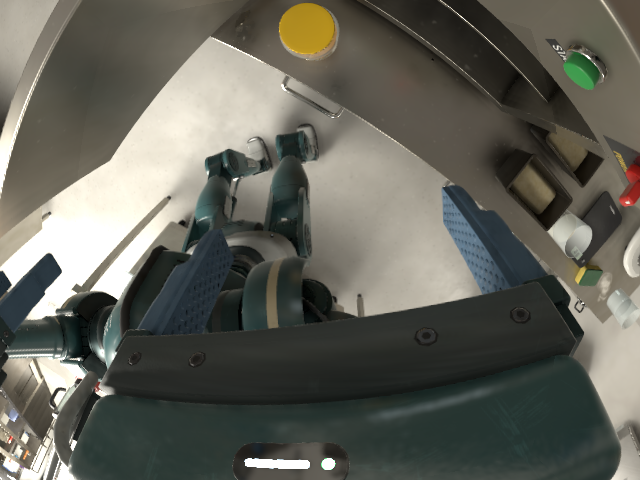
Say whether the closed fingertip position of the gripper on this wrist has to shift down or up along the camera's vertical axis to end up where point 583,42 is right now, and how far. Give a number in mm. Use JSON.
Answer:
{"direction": "up", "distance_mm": 95}

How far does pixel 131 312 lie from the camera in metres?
0.364

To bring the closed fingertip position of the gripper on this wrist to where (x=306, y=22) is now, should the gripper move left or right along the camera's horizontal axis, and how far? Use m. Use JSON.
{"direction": "left", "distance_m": 0.022}

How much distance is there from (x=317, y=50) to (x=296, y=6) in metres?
0.067

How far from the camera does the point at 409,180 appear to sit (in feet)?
5.184

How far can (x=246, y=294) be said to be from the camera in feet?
1.174

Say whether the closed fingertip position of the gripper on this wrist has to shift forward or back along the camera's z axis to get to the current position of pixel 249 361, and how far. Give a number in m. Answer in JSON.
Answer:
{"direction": "back", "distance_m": 0.091}

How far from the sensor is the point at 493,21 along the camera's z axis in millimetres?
298

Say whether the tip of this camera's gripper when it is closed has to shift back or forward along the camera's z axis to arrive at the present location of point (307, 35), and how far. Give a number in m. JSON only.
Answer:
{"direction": "forward", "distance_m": 0.186}

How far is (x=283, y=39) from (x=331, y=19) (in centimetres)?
6.7

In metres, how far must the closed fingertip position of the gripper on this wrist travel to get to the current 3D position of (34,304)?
0.222

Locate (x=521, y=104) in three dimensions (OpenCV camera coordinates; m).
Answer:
(0.334, -0.225, 0.409)

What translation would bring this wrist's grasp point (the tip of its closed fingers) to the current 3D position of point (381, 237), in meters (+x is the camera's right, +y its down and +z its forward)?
(0.348, -0.007, 1.620)

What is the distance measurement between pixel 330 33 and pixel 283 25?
6.1cm

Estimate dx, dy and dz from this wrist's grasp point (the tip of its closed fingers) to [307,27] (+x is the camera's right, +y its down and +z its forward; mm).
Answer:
(-21, -262, 180)

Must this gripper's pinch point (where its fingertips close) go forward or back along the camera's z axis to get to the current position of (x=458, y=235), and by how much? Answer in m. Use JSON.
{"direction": "back", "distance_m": 0.030}

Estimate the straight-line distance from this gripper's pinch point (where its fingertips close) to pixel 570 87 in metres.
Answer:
0.201

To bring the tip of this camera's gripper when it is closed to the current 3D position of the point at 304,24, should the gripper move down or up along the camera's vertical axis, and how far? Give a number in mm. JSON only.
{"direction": "up", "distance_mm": 266}

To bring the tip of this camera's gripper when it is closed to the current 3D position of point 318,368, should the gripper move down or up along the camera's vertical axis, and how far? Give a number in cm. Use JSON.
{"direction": "down", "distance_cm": 3.2}

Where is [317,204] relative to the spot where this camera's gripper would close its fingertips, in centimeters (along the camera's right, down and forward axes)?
(-1.9, -18.4, 152.6)
